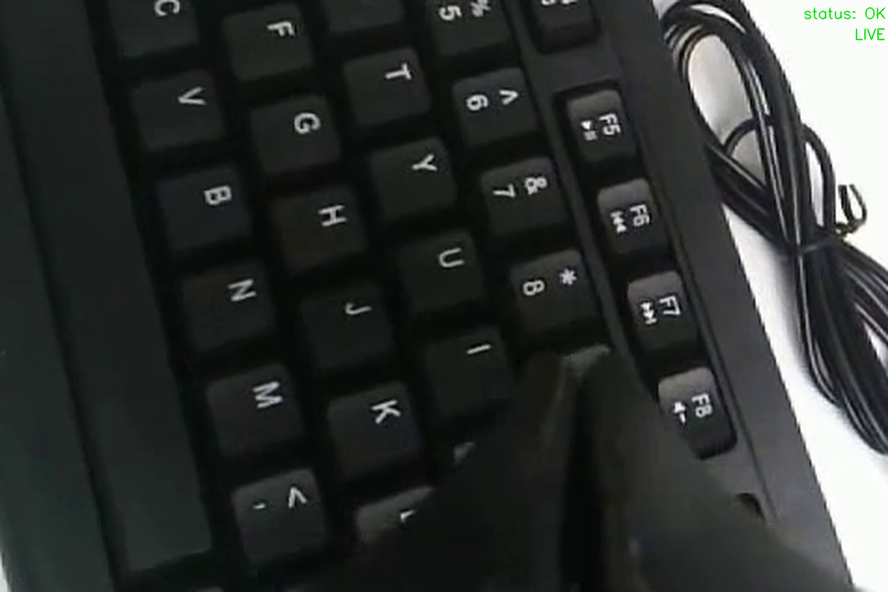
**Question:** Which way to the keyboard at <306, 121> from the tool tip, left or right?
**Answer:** Left.

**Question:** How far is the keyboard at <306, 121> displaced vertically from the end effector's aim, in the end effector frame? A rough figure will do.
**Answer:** 30 millimetres up.

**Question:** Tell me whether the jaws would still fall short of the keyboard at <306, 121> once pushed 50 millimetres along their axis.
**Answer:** Yes.

